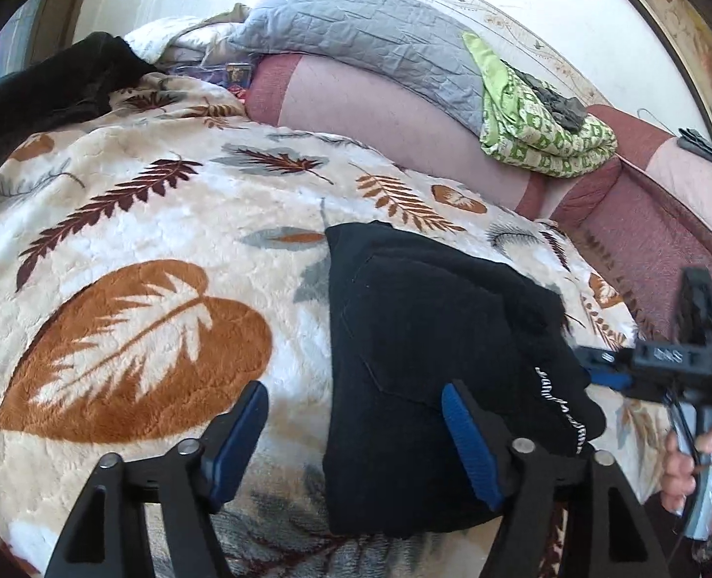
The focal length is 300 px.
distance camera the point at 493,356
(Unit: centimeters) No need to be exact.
Maybe 13 centimeters.
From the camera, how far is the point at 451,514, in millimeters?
It's about 84 millimeters away.
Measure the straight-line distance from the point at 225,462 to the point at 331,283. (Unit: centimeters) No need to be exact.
Around 13 centimeters, point to point.
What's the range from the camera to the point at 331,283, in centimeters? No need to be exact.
The point at 331,283 sits about 18 centimeters away.
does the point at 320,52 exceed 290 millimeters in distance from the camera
yes
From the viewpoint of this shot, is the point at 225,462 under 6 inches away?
yes
